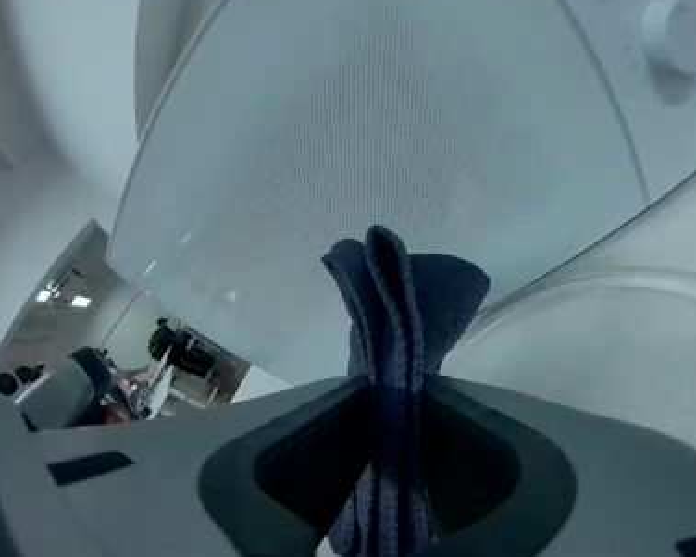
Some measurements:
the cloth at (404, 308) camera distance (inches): 3.6
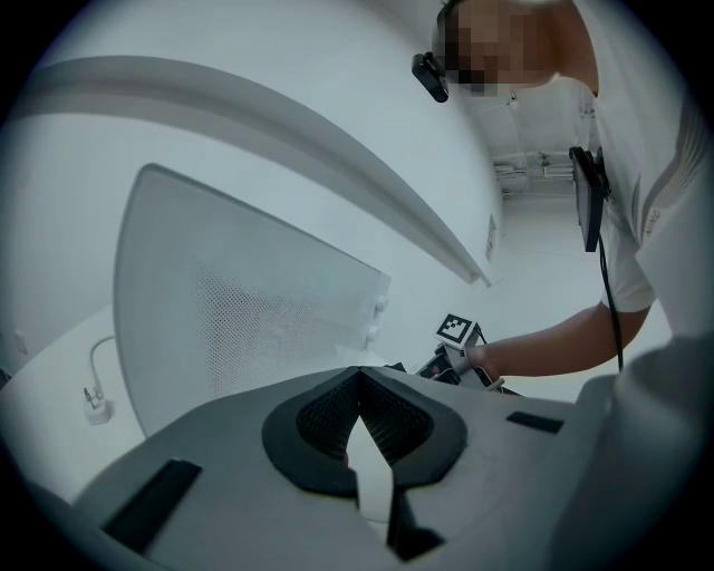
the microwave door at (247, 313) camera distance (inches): 4.6
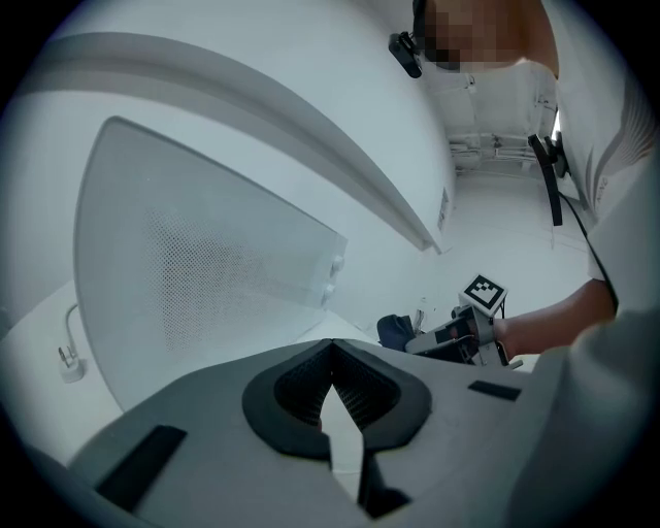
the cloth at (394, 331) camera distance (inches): 9.6
